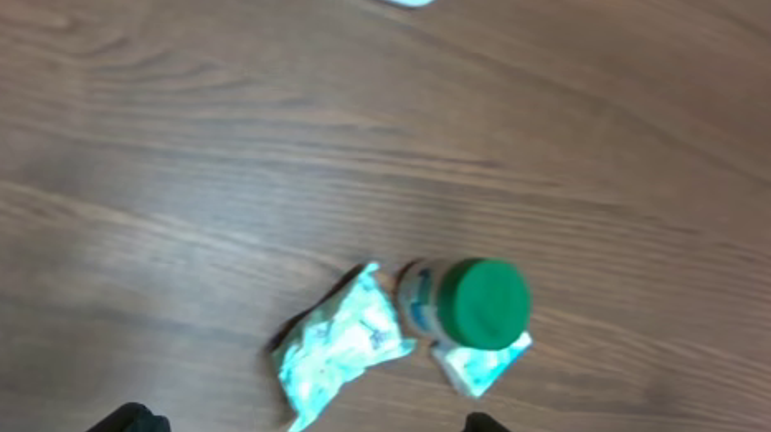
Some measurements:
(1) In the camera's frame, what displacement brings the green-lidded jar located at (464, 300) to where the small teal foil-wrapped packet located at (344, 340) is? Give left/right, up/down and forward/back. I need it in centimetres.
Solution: left 8.1 cm, down 3.2 cm, forward 3.0 cm
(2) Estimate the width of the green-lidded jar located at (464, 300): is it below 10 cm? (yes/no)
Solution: yes
